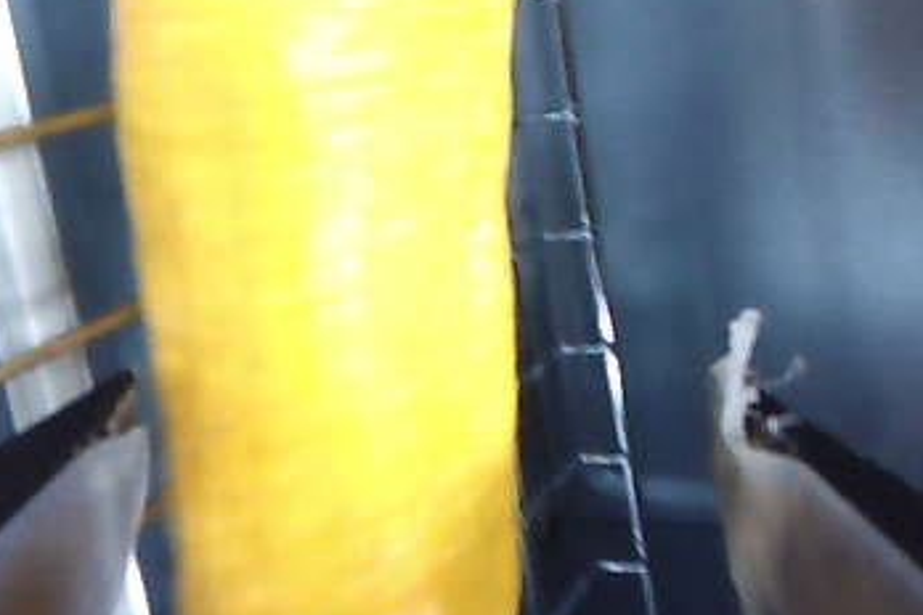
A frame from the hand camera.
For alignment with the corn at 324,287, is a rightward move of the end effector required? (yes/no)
no
